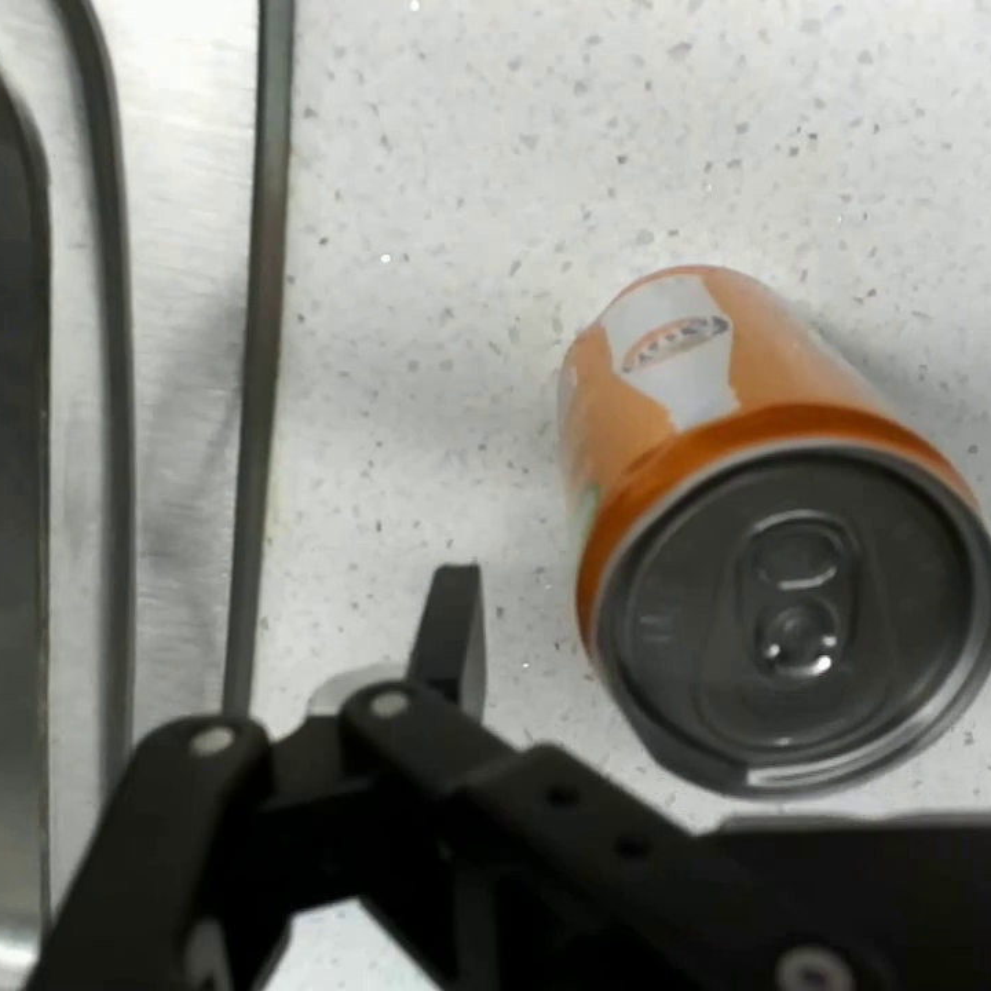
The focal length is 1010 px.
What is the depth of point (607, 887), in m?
0.082
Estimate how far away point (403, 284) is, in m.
0.217
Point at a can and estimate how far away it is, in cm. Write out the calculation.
Location: (790, 589)
Edge pixels: (609, 685), (888, 405)
Apparent size = √((888 - 609)² + (685 - 405)²) = 395 px
Real size ≈ 5.1 cm
Depth = focal length × real size / apparent size = 1010 × 5.1 / 395 = 13.0 cm
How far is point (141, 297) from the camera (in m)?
0.215
